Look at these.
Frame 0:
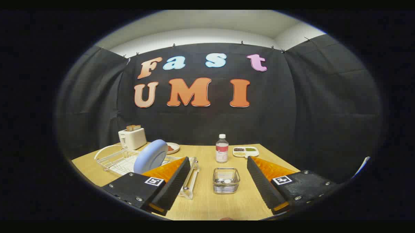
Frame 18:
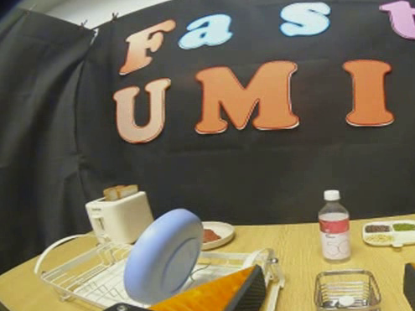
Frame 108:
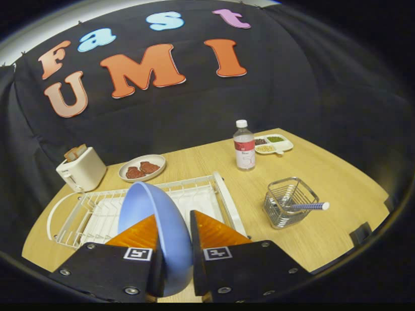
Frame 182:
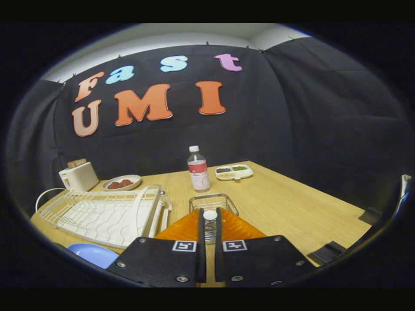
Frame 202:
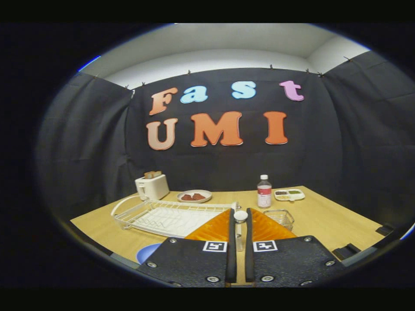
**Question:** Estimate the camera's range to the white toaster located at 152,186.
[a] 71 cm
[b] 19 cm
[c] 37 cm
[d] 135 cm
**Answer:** [a]

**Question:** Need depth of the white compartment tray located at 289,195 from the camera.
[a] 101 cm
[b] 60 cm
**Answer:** [b]

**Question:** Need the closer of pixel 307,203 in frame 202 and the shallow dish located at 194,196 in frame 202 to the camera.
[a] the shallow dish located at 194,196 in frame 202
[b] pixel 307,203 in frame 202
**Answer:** [b]

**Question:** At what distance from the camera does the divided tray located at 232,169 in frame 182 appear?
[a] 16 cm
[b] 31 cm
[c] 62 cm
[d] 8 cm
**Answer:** [c]

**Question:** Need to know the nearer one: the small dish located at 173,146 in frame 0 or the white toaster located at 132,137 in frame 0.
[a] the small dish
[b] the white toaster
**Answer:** [b]

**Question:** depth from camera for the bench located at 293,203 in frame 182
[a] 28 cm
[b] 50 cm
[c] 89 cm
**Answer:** [a]

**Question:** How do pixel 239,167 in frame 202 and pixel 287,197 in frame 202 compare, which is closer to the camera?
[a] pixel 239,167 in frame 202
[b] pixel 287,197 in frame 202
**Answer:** [b]

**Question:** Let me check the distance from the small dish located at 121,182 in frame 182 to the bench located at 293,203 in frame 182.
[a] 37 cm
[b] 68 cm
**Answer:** [b]

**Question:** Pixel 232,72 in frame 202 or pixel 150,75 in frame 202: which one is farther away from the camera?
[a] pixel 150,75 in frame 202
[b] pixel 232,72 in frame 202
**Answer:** [a]

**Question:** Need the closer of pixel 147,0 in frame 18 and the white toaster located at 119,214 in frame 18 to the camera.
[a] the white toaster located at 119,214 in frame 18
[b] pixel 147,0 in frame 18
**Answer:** [a]

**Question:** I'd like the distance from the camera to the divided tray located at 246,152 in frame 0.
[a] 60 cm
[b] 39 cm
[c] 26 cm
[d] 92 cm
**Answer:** [a]

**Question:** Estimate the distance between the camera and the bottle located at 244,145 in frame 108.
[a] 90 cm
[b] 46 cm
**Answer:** [b]

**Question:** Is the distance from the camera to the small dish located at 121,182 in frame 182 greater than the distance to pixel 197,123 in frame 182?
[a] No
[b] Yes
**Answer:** [a]

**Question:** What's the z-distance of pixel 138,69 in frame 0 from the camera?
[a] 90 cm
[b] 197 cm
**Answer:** [a]

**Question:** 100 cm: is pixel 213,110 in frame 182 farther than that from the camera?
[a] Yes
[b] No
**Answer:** [b]

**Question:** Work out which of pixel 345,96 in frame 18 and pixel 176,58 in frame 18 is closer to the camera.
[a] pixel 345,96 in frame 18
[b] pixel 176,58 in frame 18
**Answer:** [a]

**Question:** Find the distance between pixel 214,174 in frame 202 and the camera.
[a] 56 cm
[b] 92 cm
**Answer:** [b]

